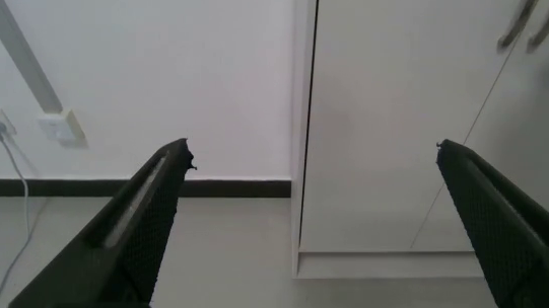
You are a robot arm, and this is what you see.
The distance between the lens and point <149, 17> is 60.8 cm.
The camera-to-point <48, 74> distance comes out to 68.1 cm.
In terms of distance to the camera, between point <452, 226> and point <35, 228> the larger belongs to point <35, 228>.
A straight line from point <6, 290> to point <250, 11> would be 78.7 cm long.
